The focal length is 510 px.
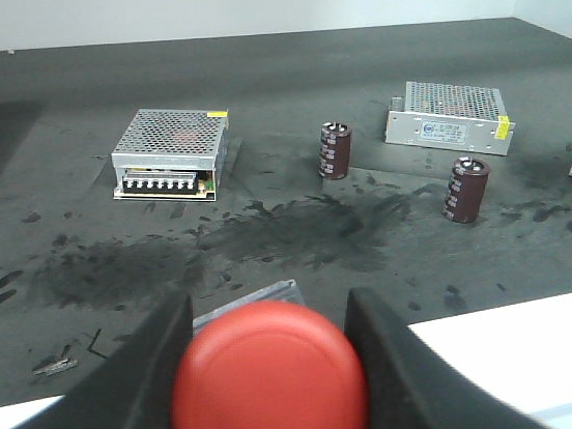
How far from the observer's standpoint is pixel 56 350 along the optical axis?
334 millimetres

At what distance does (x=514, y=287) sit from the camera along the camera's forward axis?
0.394 m

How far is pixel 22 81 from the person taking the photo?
2.394 ft

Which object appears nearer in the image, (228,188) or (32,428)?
(32,428)

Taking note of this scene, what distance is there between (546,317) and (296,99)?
0.445 metres

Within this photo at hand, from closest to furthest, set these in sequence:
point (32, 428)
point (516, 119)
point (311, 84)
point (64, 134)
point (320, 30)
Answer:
point (32, 428) < point (64, 134) < point (516, 119) < point (311, 84) < point (320, 30)

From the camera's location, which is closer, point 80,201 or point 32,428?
point 32,428

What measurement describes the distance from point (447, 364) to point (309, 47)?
85.8 cm

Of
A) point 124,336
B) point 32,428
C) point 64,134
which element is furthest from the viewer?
point 64,134

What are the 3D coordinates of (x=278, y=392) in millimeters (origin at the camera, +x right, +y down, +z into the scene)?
(-1, 32, 93)

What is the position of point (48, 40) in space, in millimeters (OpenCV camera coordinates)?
(-405, -296, 858)

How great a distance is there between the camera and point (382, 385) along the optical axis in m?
0.091

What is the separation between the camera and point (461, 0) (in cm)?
103.4

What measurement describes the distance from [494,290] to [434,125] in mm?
231

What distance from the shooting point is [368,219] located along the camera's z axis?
0.462m

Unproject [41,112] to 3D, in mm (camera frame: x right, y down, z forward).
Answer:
(-311, -130, 644)

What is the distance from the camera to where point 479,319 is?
0.331 meters

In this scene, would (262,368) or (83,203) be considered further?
(83,203)

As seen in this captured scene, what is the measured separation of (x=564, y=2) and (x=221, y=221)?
85.4cm

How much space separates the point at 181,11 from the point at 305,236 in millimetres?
621

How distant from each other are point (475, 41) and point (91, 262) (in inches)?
31.33

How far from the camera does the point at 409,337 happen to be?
9.6cm

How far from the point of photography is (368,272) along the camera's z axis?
15.90 inches
